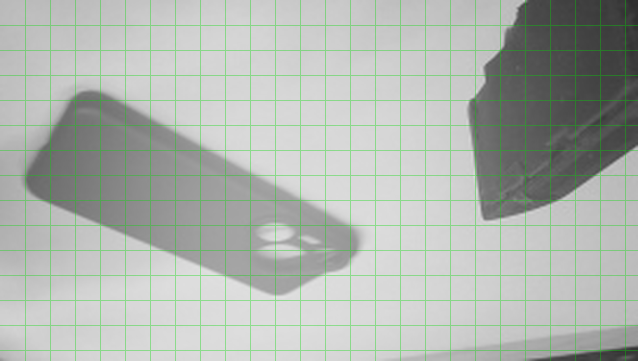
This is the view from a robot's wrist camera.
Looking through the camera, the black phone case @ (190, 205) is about 24.4 cm away.
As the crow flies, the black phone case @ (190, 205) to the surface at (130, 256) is 8.1 cm.
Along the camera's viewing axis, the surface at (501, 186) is 8.3 cm out.
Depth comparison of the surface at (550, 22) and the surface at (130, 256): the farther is the surface at (130, 256).
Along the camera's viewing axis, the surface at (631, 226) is 28.1 cm out.
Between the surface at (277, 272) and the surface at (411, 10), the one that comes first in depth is the surface at (411, 10).
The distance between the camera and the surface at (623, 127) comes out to 6.4 cm.
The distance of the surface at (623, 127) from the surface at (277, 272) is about 24.0 cm.
